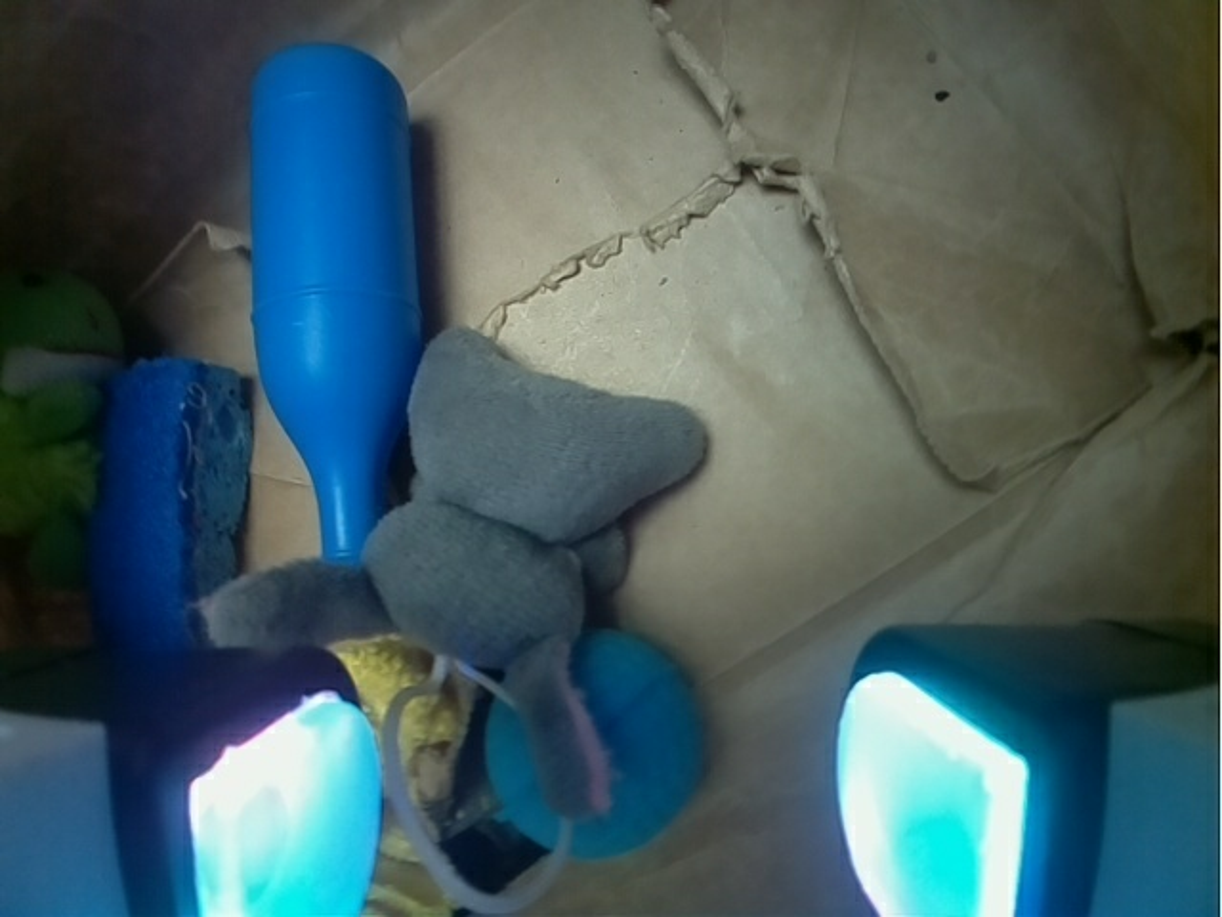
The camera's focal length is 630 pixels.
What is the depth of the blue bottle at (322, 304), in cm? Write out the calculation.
Actual span ≈ 3.1 cm
Edges: (254, 308), (416, 299)
Apparent span = √((416 - 254)² + (308 - 299)²) = 162 px
Depth = focal length · actual span / apparent span = 630 · 3.1 / 162 = 12.1 cm
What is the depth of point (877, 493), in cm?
12.8
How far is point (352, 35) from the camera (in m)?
0.144
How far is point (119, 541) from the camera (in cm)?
13.4
